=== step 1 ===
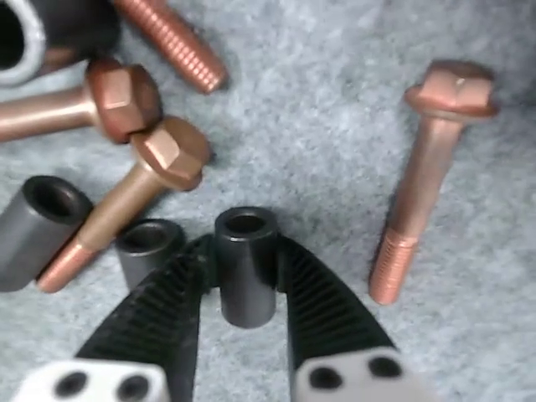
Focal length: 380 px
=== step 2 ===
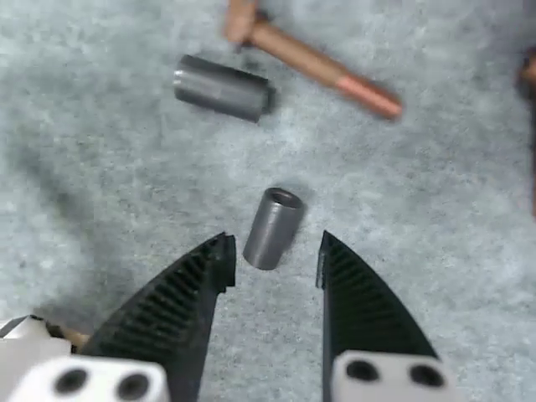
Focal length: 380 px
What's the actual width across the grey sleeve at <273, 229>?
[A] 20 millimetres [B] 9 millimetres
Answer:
[A]
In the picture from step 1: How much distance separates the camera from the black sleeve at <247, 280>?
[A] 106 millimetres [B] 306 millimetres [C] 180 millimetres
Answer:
[A]
